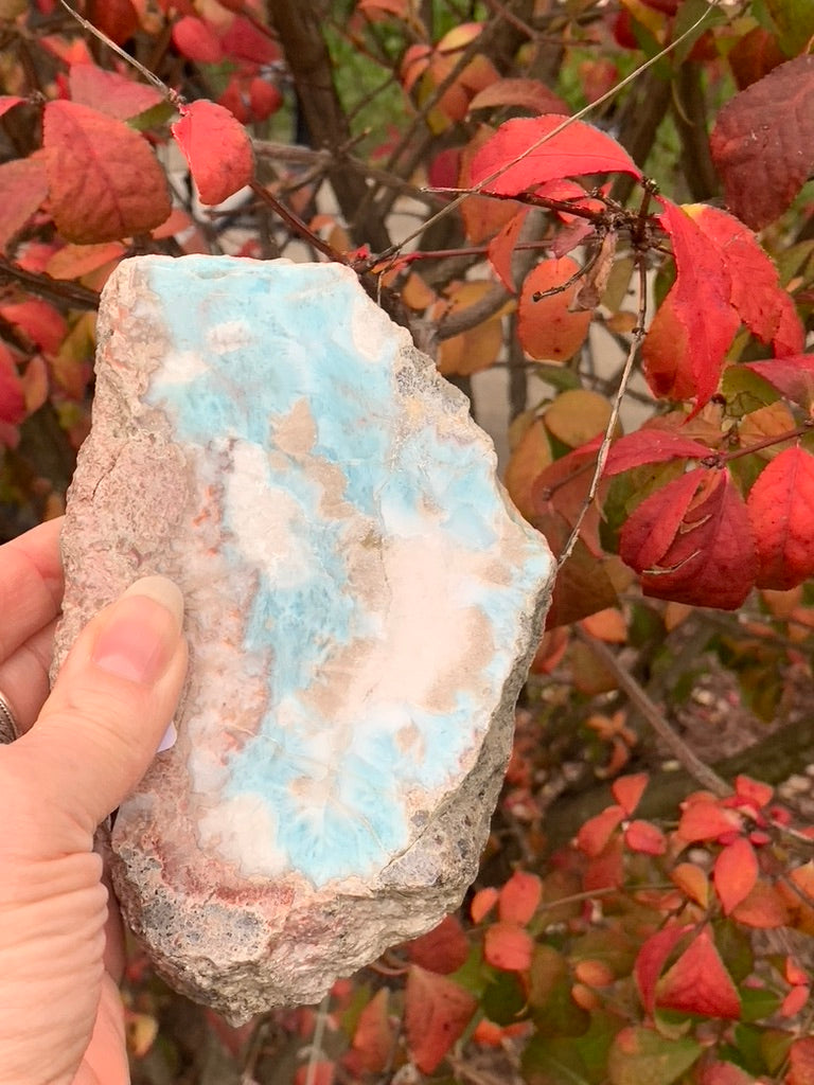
Question: Which one is less deep in the scene, the brown branch located at (656, 716) or the thin twig located at (614, 418)? Answer in a sentence.
Answer: Looking at the brown branch located at (656, 716) and the thin twig located at (614, 418), what sits nearer the lens is the thin twig.

Question: Please compute the straight-line distance between the brown branch located at (656, 716) and the red leaf located at (693, 286). Answer in a sentence.
Answer: distance from the brown branch located at (656, 716) to the red leaf located at (693, 286) is roughly 19.7cm

Question: What's the actual width across the thin twig located at (614, 418)? Answer in a sentence.
Answer: Width-wise, the thin twig located at (614, 418) comes in at 0.2cm.

Question: Estimate the camera's range to the red leaf located at (693, 286). Answer in a sentence.
Answer: The red leaf located at (693, 286) has a depth from the camera of 29.7cm.

